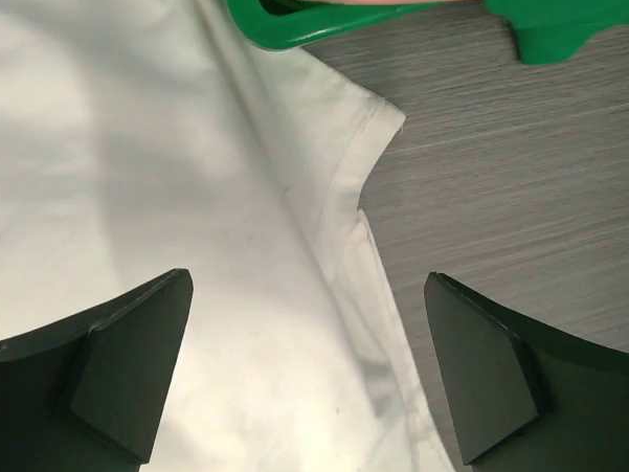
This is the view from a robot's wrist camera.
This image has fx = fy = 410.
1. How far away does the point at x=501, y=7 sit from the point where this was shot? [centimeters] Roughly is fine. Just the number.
15
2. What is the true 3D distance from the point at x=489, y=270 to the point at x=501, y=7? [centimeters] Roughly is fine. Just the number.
18
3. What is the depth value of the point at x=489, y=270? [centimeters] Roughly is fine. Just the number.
29
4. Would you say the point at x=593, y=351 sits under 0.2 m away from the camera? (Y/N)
Y
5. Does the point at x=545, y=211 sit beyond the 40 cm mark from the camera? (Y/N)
N
